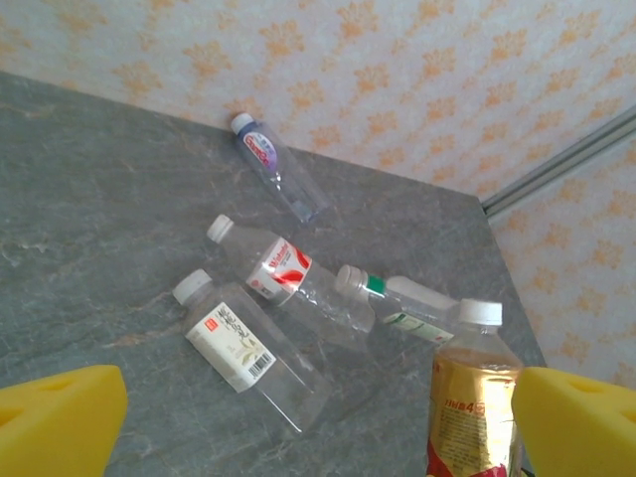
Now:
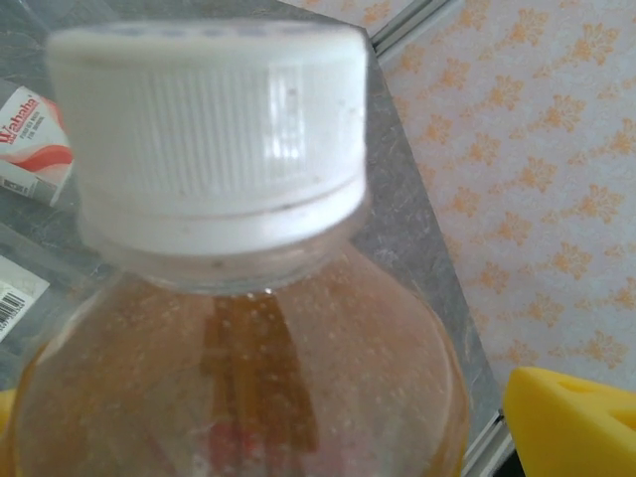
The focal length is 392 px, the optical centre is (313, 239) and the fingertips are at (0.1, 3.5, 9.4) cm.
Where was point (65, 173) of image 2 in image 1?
[296, 285]
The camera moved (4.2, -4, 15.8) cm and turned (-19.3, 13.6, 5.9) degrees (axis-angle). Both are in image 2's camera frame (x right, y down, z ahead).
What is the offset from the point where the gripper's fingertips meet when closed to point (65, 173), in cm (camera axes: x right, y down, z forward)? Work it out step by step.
Same point in image 1: (296, 285)
Lens distortion: small
Without the rotation = (296, 285) rotated by (19.3, -13.6, -5.9) degrees = (196, 157)
Shift in x = 196 - 65 = 131 px
Pixels from centre = 196 - 313 = -117 px
Depth = (focal length * move right - pixels from centre * move ahead) / shift = (392 * 4.2 - (-117) * 15.8) / 131 = (1646.4 - (-1848.6)) / 131 = 3495 / 131 = 26.7 cm
Right of the camera: about -17.1 cm
Down from the camera: about -4.5 cm
Offset = (right, down, depth) - fingertips = (-17.1, -4.5, 26.7) - (0.1, 3.5, 9.4) = (-17.2, -8.0, 17.3) cm
Would the fingertips close on that exact spot? no
